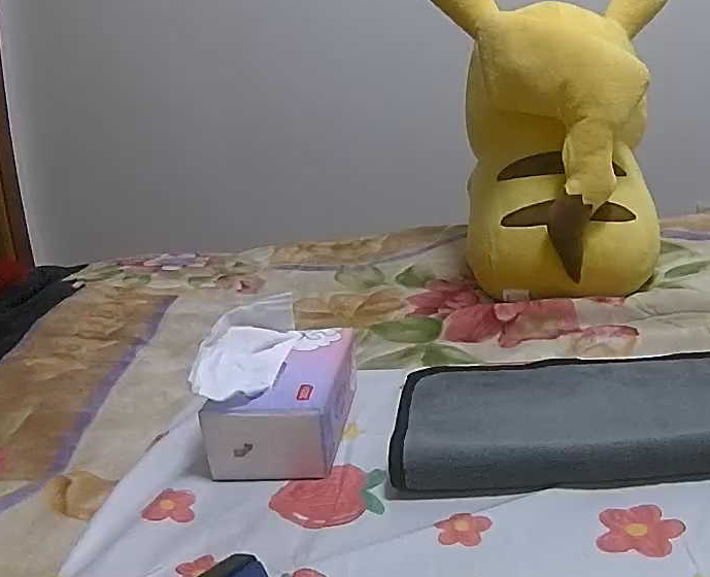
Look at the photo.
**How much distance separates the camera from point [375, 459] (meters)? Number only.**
0.543

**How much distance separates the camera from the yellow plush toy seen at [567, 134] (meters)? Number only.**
0.829

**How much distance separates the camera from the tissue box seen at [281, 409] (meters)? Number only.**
0.518

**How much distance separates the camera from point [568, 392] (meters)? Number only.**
0.585

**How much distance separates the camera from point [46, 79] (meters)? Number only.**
1.903

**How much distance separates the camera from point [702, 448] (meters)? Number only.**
0.462

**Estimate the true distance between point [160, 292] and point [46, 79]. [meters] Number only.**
1.208

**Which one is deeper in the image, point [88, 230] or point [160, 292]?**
point [88, 230]

